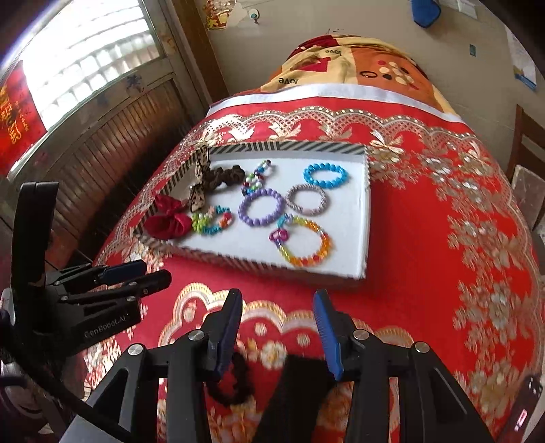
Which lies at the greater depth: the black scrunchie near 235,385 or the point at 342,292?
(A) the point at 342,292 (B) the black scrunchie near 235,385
(A)
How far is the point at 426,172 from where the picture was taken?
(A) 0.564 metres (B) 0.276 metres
(B)
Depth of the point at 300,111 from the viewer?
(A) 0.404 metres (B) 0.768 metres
(A)
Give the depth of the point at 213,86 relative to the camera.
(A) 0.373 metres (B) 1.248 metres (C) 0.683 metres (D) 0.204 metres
(C)
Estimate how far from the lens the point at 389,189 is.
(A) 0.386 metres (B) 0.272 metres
(B)
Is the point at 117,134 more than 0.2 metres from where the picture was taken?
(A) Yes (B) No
(A)
